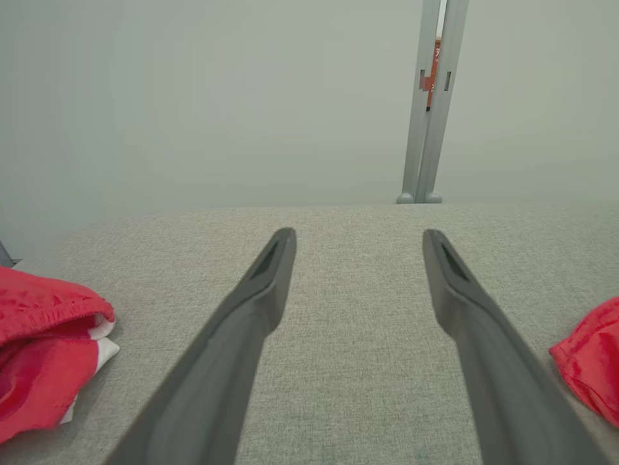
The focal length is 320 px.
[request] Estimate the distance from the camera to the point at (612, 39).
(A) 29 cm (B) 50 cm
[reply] B
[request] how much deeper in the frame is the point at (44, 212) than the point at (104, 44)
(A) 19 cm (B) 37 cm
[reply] A
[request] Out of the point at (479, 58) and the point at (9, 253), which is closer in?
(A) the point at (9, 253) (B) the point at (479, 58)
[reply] B
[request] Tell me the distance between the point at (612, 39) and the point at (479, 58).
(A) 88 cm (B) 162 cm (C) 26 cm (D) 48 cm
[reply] C
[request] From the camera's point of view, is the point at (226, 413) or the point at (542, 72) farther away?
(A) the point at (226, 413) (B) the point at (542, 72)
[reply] B
